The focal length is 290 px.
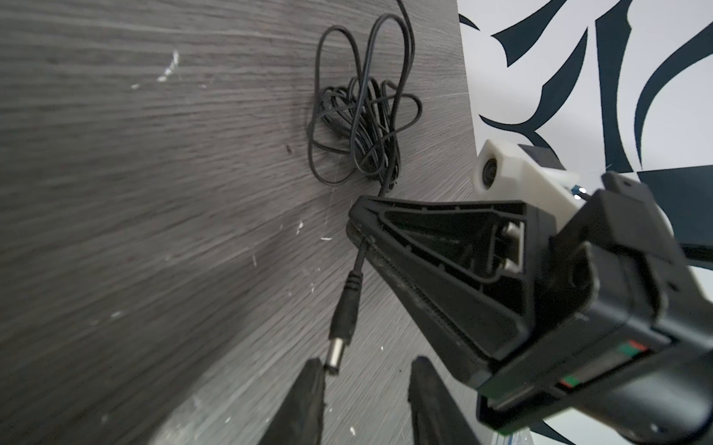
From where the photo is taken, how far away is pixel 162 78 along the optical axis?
0.305 ft

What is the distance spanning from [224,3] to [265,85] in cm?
3.0

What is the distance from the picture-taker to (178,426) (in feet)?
0.318

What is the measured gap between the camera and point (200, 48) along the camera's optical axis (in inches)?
4.02

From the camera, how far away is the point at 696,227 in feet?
1.027

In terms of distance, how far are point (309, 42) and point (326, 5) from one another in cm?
2.9

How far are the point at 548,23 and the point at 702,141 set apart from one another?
0.198m

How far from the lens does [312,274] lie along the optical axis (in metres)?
0.142

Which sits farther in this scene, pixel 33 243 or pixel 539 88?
pixel 539 88

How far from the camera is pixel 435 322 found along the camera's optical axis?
0.373ft

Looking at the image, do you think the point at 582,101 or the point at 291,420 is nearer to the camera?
the point at 291,420

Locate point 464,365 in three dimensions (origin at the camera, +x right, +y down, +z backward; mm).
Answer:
(40, 49, -110)

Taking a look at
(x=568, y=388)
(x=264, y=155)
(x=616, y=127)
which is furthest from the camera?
(x=616, y=127)

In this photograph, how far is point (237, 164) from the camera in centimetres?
11.3

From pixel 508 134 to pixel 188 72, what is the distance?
15.92 inches

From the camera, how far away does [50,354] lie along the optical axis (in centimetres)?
7.5

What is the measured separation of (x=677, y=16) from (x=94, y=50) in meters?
0.459

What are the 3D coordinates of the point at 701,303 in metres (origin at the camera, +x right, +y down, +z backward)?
(0.081, 0.018, -0.067)

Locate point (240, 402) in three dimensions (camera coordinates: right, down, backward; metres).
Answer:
(-0.043, 0.062, -0.113)

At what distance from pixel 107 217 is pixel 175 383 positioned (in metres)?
0.052

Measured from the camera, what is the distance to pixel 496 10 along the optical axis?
1.170 feet

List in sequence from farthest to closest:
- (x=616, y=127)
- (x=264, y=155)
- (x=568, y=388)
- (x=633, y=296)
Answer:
(x=616, y=127), (x=264, y=155), (x=568, y=388), (x=633, y=296)

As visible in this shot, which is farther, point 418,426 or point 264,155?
point 264,155
